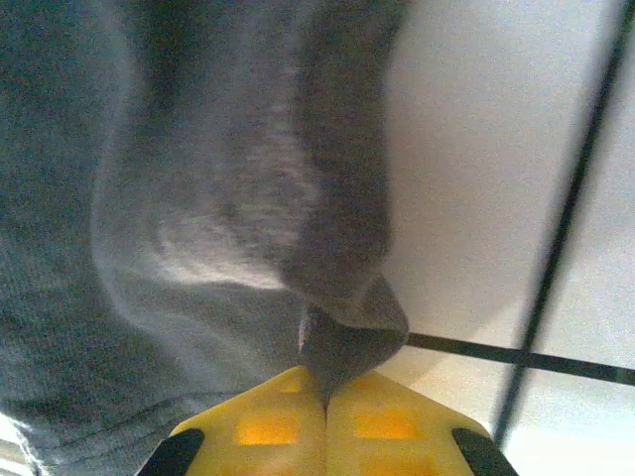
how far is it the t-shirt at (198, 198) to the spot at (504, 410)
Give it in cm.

About 8.7 centimetres.

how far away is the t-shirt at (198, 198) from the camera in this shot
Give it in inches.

About 3.5 inches.

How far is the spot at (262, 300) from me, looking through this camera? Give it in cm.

About 10.0 centimetres.

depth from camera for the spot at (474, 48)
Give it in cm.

About 6.0 centimetres.

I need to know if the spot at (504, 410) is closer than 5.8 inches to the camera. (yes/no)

Yes.

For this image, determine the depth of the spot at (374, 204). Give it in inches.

About 3.1 inches.

